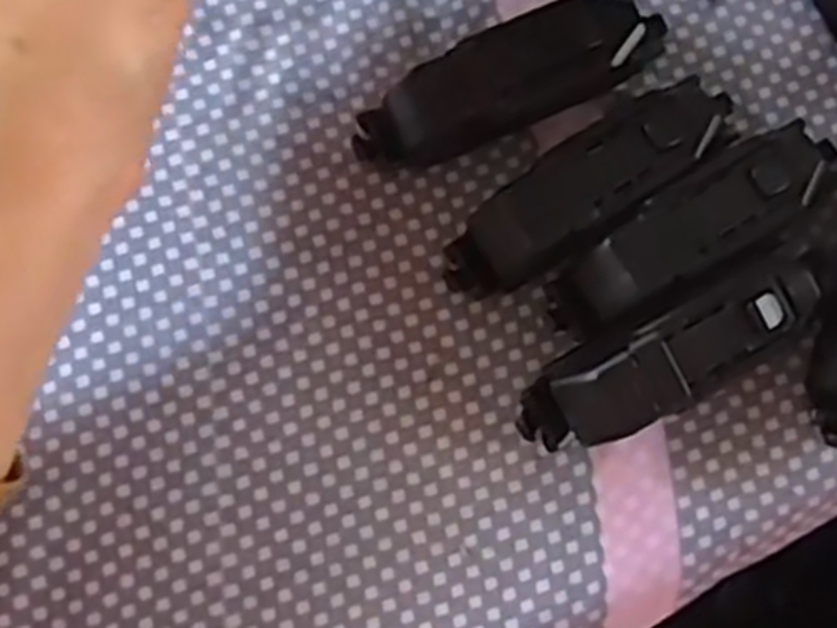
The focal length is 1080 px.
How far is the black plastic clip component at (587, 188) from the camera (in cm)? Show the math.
Endpoints: (449, 288), (711, 94)
Real size ≈ 7.7 cm
Size in pixels = √((711 - 449)² + (288 - 94)²) = 326 px
Depth = focal length × real size / size in pixels = 1080 × 7.7 / 326 = 25.5 cm
